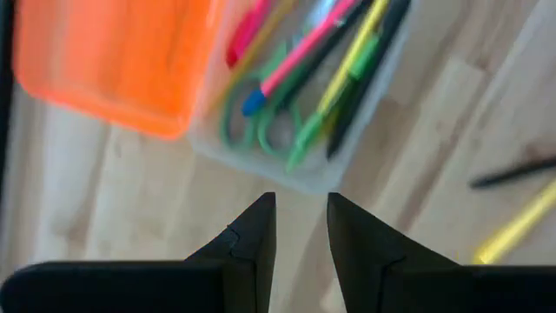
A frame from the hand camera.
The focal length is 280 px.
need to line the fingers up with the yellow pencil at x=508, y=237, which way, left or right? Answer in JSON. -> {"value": "right"}
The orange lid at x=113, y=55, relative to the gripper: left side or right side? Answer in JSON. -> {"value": "left"}
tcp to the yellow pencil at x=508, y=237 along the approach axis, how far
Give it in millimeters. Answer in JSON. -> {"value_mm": 126}
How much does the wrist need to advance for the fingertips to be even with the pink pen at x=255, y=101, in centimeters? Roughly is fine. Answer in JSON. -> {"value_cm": 14}
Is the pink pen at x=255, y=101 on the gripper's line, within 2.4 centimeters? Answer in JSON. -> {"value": false}
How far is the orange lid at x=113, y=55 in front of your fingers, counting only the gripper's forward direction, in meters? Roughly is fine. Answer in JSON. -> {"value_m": 0.16}
